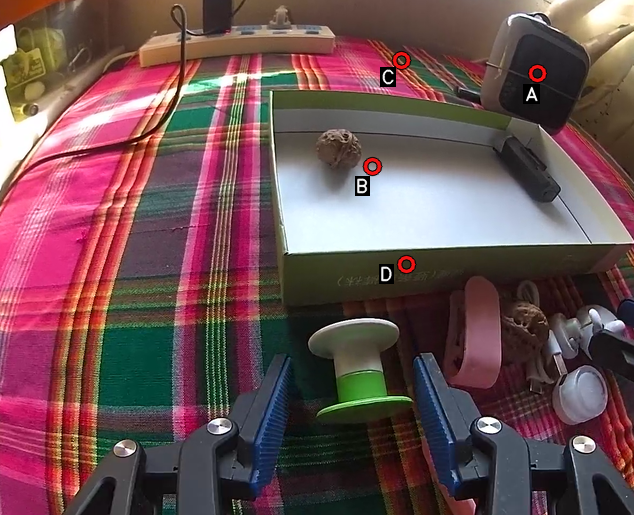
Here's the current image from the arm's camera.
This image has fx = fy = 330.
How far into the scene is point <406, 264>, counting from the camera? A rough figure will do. About 0.13 metres from the camera.
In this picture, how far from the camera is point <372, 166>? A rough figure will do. About 0.21 metres from the camera.
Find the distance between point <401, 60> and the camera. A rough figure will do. Approximately 0.40 metres.
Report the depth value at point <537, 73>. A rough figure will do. That's 0.25 metres.
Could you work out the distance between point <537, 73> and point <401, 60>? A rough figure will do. Just about 0.20 metres.
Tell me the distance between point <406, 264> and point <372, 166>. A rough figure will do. About 0.10 metres.
